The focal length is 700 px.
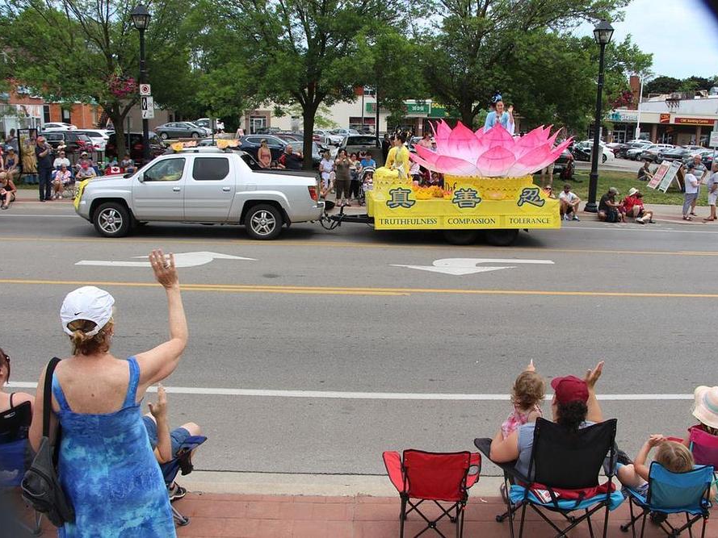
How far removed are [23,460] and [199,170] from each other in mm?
10547

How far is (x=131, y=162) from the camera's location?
20833 mm

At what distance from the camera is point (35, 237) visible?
44.9 ft

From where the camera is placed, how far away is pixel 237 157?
13.9 metres

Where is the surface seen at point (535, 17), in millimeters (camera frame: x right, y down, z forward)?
(6194, -8823, 24389)

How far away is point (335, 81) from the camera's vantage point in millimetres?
21363

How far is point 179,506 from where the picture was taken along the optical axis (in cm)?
419

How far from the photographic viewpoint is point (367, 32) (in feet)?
69.4

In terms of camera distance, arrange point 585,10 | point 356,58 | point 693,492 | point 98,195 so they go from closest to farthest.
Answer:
point 693,492, point 98,195, point 356,58, point 585,10

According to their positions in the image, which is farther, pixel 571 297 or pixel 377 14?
pixel 377 14

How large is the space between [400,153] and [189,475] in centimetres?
982

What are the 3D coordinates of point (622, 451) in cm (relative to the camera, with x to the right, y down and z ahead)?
(185, 128, 488)

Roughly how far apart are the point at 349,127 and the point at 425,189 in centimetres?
5842

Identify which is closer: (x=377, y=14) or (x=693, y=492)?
(x=693, y=492)

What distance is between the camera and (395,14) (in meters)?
22.4

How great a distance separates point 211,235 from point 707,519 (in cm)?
1187

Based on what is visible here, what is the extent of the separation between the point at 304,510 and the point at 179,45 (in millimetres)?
24005

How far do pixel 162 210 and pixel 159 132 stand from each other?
33685mm

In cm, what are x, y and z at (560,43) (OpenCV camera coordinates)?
(686, -769, 2367)

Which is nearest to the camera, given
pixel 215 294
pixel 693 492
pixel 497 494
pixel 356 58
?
pixel 693 492

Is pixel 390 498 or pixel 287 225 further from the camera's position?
pixel 287 225

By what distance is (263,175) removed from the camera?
1387 centimetres

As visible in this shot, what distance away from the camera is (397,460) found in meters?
4.15
